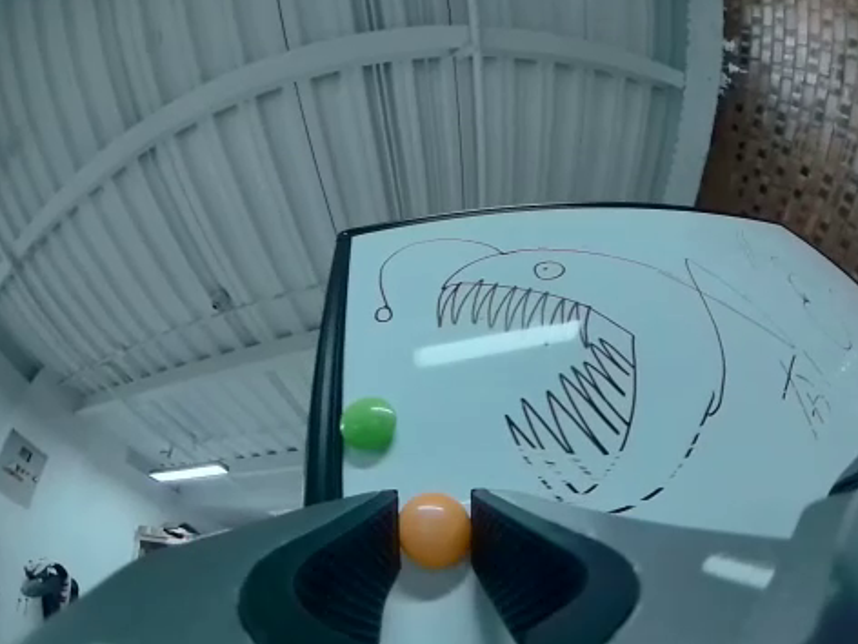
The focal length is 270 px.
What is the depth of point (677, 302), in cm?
18.8
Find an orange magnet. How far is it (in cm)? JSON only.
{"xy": [437, 530], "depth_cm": 9.8}
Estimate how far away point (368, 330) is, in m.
0.199
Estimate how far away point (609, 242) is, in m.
0.269
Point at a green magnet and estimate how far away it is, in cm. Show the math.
Pixel: (371, 426)
Opposite edges: (340, 426), (395, 426)
Span in pixels = 395 - 340 = 55 px
Physical span ≈ 2.8 cm
Distance = focal length × physical span / span in pixels = 270 × 2.8 / 55 = 13.7 cm
